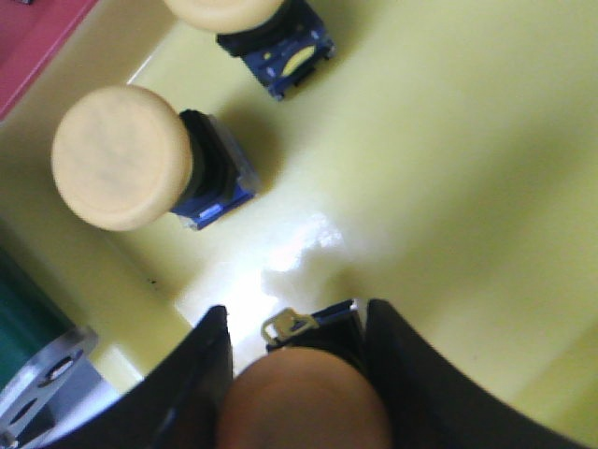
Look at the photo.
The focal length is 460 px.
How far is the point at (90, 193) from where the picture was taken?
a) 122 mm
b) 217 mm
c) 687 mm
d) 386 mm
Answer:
a
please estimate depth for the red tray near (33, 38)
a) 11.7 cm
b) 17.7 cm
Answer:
b
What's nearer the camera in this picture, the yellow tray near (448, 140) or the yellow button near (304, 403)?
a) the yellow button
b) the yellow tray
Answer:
a
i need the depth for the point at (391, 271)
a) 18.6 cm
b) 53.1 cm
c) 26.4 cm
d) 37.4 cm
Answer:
a
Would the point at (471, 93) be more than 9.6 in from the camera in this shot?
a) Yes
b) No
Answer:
b
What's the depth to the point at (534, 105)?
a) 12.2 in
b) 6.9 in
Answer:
b
